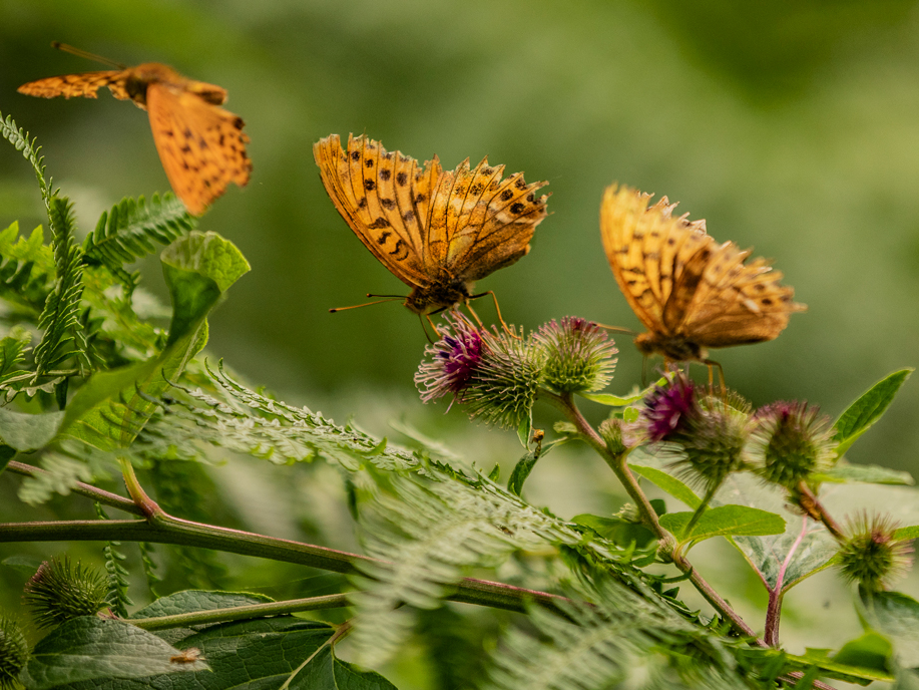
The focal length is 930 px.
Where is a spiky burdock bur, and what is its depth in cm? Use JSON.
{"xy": [698, 429], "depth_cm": 18.0}
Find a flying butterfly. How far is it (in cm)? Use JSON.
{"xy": [172, 124], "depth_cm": 20.6}
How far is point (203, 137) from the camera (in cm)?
20.1
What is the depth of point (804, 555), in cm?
20.6
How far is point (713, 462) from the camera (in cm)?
17.8
